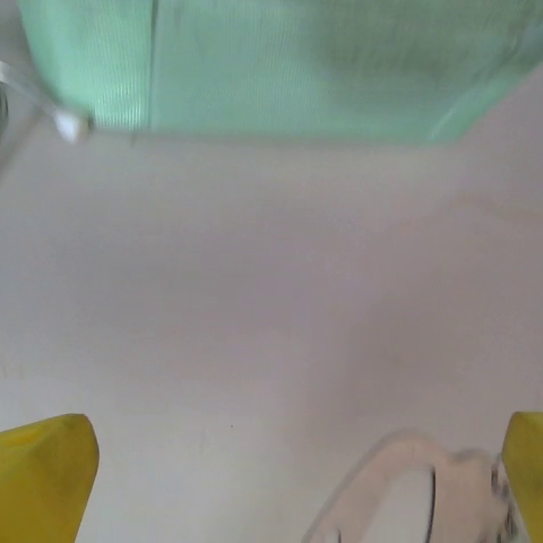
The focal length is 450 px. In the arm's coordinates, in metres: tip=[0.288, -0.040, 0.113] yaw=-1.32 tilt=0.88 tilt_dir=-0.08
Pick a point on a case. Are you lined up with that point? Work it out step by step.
Case: pixel (292, 68)
Where the gripper would land if lowered straight down: (214, 439)
Error right in the picture ≈ 0.015 m
Error up in the picture ≈ 0.144 m
Picture right, in the arm's axes = (cos(yaw), sin(yaw)) = (cos(-1.32), sin(-1.32)) = (0.248, -0.969)
Picture up, in the arm's axes = (-sin(yaw), cos(yaw)) = (0.969, 0.248)
Move = error right · picture right + error up · picture up = 0.015 · (0.248, -0.969) + 0.144 · (0.969, 0.248) = (0.143, 0.021) m
Target = tip + move = (0.288, -0.040) + (0.143, 0.021) = (0.431, -0.019) m
Length of the move = √(0.143² + 0.021²) = 0.145 m
Lined up (within 0.02 m)? 0.145 ≥ 0.02, so no
